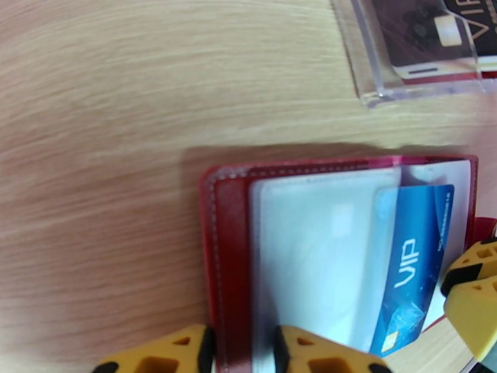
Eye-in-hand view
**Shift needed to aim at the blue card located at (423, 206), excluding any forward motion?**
Right 73 mm, up 33 mm

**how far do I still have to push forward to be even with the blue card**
28 mm

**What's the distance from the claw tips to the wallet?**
41 mm

